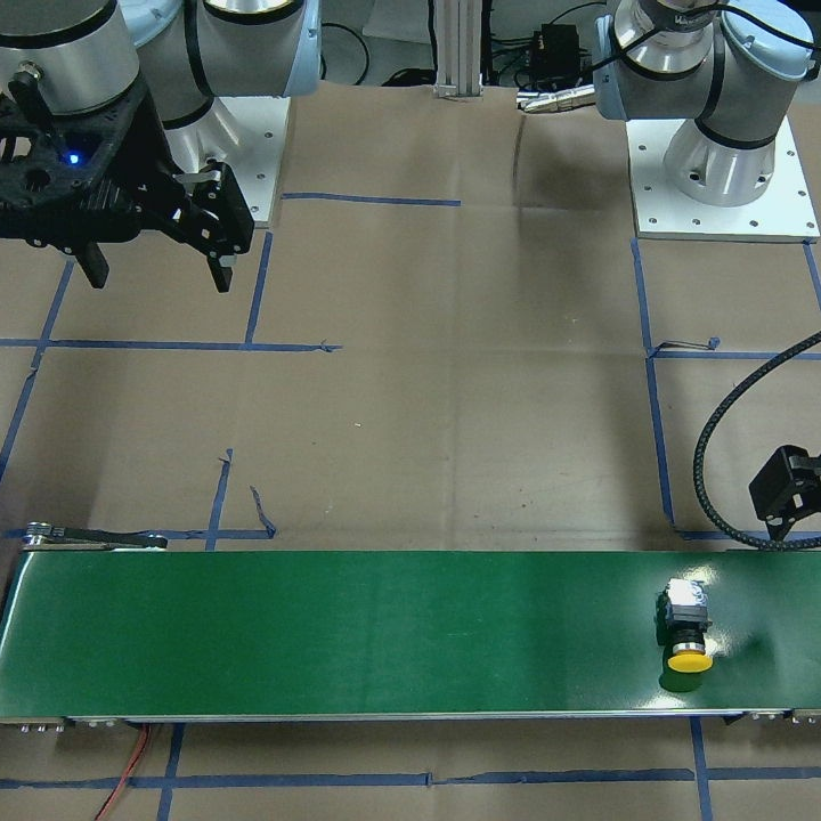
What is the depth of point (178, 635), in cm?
72.0
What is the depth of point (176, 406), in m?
0.92
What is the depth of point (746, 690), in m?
0.72
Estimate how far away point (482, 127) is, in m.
1.16
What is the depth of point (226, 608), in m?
0.74
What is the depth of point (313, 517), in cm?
86.0
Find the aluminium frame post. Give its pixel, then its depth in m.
(457, 23), 1.087 m
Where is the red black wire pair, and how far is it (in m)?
(146, 732), 0.735 m
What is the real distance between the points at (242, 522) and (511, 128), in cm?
67.5
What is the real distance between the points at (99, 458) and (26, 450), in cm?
8.1
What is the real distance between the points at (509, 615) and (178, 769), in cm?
33.2
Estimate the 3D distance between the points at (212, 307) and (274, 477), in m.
0.26
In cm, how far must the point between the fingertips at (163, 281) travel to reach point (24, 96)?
18.6
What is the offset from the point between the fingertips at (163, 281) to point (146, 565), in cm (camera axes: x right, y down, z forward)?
-8.2, 24.2, 14.8
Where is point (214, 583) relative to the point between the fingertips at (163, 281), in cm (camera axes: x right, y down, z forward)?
-1.6, 25.9, 14.5
